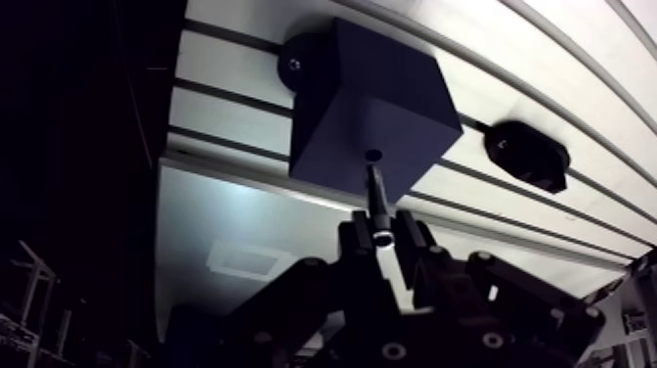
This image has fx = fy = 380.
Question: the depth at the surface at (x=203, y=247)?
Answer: 16.6 inches

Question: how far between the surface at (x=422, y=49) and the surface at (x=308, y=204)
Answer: 7.1 inches

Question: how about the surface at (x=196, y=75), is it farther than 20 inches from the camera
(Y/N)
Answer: N

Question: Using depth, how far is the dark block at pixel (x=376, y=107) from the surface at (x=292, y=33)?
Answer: 3.2 inches

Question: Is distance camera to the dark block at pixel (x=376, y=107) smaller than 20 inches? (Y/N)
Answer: Y

